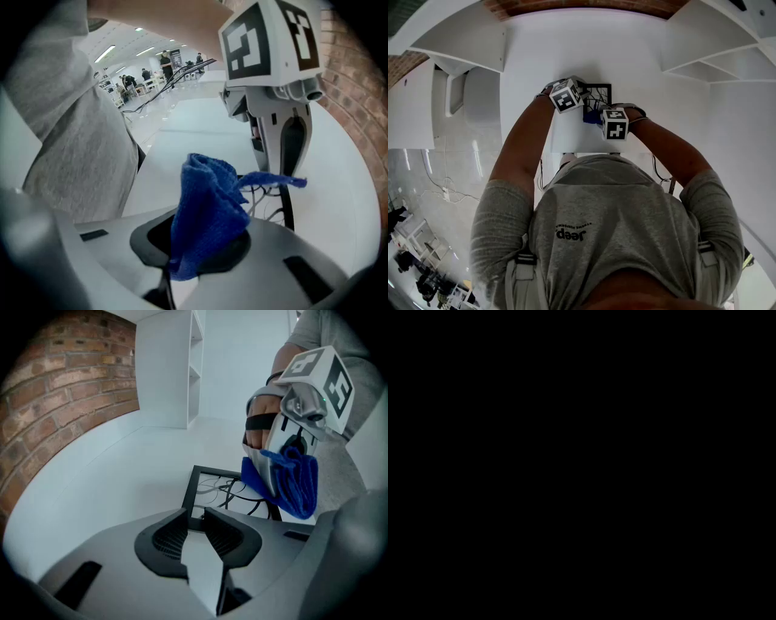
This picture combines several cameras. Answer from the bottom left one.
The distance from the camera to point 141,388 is 11 inches.
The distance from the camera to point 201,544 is 3 inches.
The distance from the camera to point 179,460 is 8 inches.
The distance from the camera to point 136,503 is 5 inches.
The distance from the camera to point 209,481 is 6 inches.
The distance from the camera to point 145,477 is 6 inches.
